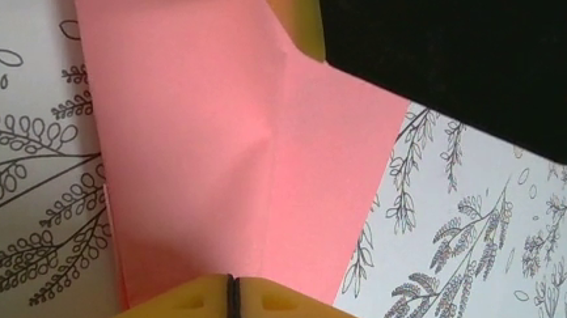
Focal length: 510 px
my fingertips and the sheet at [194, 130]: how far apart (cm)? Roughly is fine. 3
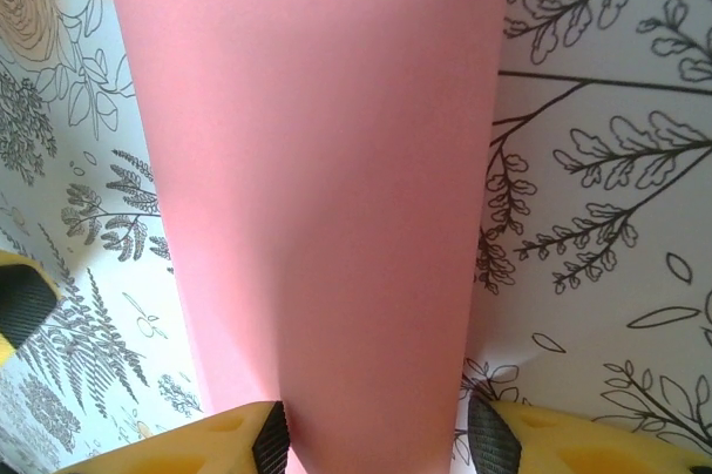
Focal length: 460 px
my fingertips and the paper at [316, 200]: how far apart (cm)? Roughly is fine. 5
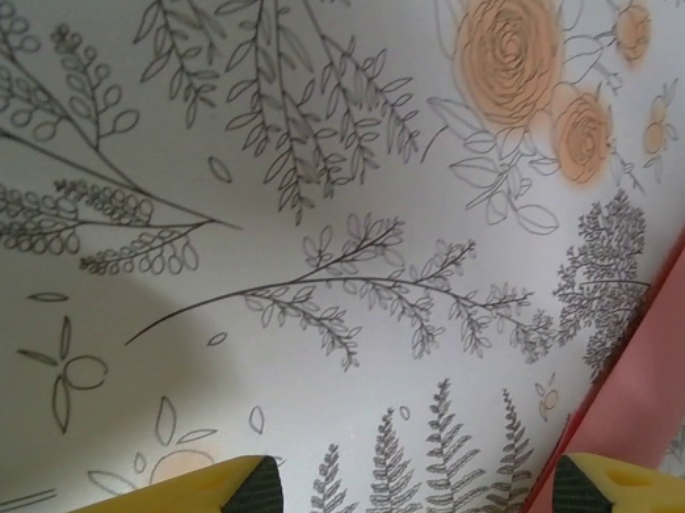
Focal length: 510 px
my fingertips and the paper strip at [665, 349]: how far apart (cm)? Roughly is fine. 17
